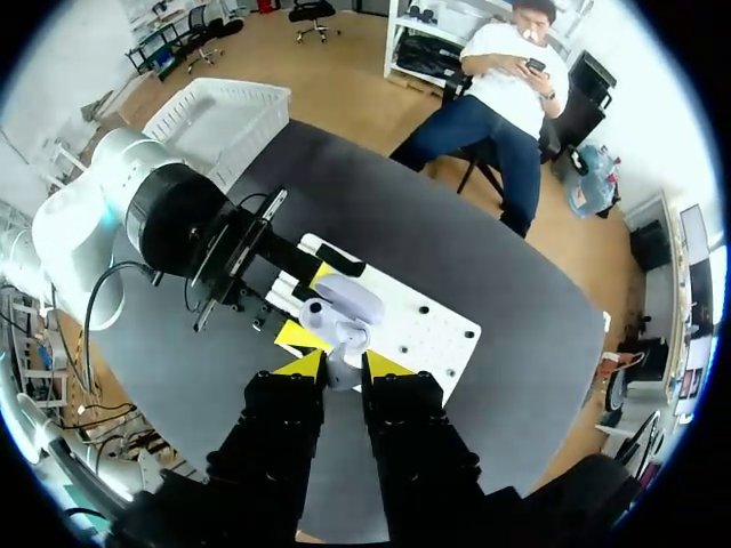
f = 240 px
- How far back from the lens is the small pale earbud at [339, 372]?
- Roughly 107 mm
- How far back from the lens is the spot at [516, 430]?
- Roughly 272 mm
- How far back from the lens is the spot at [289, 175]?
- Roughly 384 mm
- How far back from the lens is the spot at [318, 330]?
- Roughly 150 mm
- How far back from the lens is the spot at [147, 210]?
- Roughly 92 mm
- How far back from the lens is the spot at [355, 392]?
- Roughly 300 mm
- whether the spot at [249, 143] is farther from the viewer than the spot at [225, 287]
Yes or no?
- Yes
